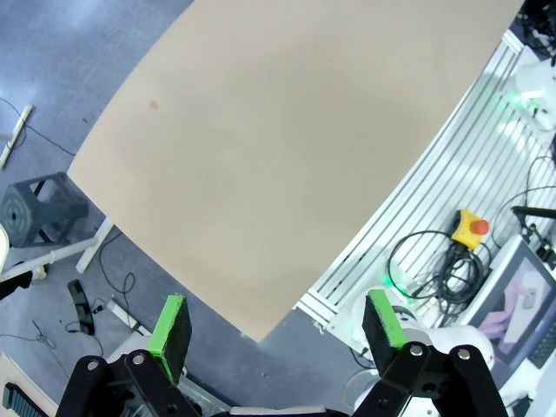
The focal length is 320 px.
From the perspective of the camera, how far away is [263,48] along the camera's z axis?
23.06 inches

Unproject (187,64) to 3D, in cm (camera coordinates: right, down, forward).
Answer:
(-18.9, -31.5, 59.6)

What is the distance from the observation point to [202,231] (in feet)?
2.06

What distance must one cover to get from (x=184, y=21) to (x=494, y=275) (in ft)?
3.23

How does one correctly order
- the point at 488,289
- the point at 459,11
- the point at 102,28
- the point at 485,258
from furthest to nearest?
the point at 102,28
the point at 485,258
the point at 488,289
the point at 459,11

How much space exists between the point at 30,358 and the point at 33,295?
24.28 inches

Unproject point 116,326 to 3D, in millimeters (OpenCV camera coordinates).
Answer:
(-951, 665, 1626)

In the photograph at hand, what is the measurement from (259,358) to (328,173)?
1.34 meters

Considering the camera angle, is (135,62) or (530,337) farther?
(135,62)

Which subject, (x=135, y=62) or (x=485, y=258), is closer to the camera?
(x=485, y=258)

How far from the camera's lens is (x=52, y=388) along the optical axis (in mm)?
1732

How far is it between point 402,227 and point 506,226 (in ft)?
1.11

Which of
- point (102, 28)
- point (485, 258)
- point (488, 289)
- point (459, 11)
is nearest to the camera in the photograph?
point (459, 11)

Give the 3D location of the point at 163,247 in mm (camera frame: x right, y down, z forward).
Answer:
(-239, 70, 636)

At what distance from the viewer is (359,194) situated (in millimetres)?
607

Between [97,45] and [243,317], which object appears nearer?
[243,317]

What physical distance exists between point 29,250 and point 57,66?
1176 millimetres

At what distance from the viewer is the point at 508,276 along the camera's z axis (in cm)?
68.1

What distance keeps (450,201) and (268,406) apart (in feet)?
5.12

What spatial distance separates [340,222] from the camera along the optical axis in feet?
2.02

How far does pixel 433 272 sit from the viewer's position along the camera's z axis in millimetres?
753

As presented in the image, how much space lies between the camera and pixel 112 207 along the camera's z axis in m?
0.63

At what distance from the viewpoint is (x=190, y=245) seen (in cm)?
63.2
